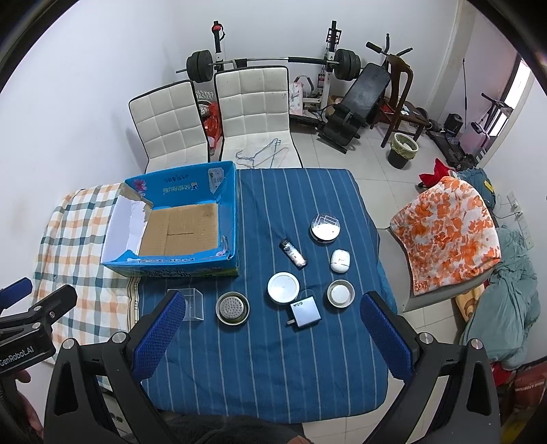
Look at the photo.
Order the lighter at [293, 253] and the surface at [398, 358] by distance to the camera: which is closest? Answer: surface at [398, 358]
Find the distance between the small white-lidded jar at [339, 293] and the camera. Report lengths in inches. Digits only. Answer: 17.2
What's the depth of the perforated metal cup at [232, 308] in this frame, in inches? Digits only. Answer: 15.4
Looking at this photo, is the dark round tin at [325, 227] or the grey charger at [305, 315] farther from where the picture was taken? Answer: dark round tin
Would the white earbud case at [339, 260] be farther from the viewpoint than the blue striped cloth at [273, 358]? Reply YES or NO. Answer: YES.
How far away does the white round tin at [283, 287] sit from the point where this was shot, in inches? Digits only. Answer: 17.0
